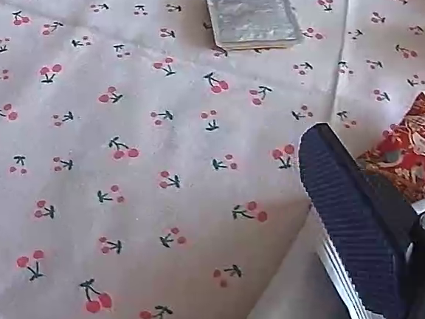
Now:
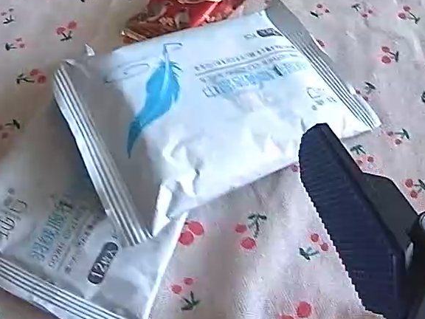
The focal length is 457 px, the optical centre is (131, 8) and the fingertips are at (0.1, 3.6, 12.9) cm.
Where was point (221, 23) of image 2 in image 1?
out of view
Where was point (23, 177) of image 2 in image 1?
out of view
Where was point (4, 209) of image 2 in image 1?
out of view
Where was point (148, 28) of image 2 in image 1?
[382, 176]
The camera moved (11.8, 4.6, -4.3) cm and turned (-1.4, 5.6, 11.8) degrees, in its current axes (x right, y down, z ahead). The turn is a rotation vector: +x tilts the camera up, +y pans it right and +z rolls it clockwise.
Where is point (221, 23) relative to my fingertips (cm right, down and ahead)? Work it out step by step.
Match in image 1: out of view, so can't triangulate
Estimated depth: about 23.1 cm
Right of the camera = (x - centre x) * depth / focal length = (221 - 131) * 23.1 / 457 = 4.5 cm
Down from the camera = (y - centre y) * depth / focal length = (23 - 8) * 23.1 / 457 = 0.8 cm
Offset = (right, down, depth) - fingertips = (4.5, 0.8, 23.1) - (0.1, 3.6, 12.9) = (4.4, -2.8, 10.2) cm
Between the fingers? no
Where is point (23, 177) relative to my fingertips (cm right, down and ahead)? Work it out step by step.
Match in image 1: out of view, so can't triangulate
Estimated depth: about 19.0 cm
Right of the camera: about -4.8 cm
Down from the camera: about 7.6 cm
Offset = (right, down, depth) - fingertips = (-4.8, 7.6, 19.0) - (0.1, 3.6, 12.9) = (-4.9, 4.0, 6.1) cm
Between the fingers? no
